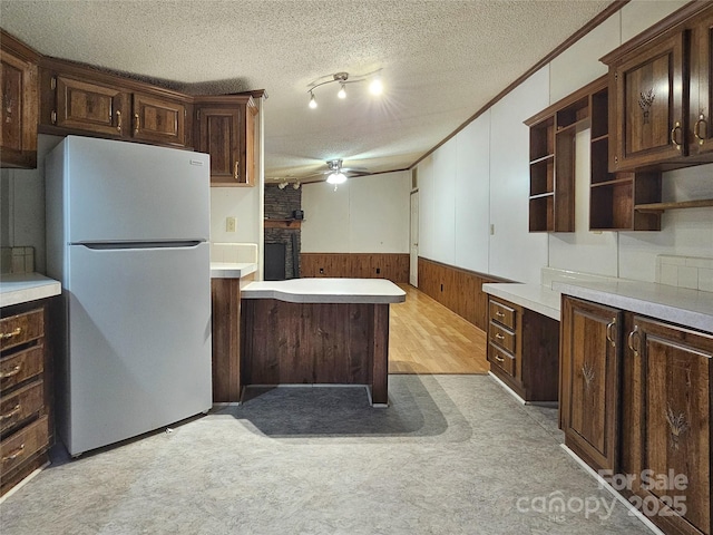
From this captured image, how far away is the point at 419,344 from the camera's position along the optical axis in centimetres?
465

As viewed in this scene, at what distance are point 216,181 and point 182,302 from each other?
3.91 ft

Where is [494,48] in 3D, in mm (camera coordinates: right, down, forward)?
(1045, -1663, 3312)

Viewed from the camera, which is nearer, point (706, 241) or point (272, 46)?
point (706, 241)

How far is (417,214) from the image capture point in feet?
30.6

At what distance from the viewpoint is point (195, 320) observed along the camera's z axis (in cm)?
265

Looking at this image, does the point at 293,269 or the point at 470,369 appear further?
the point at 293,269

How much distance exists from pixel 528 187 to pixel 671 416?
9.18 ft

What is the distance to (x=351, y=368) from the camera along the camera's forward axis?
11.0 ft

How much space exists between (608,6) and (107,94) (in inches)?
129

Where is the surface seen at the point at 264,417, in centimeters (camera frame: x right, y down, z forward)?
(-59, 96, 278)

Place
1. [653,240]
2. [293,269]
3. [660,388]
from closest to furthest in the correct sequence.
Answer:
[660,388] → [653,240] → [293,269]

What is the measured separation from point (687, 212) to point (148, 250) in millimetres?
2859

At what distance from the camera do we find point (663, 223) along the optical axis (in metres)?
2.41

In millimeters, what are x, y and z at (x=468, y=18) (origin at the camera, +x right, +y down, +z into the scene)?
(706, -1570, 2750)

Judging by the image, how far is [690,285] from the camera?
87.0 inches

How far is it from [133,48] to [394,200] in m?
7.91

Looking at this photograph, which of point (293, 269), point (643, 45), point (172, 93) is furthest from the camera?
point (293, 269)

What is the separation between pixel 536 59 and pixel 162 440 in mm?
3930

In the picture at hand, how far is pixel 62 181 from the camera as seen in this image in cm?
219

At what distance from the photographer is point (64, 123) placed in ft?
8.82

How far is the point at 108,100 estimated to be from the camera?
2875 mm

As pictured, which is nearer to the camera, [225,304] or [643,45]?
[643,45]
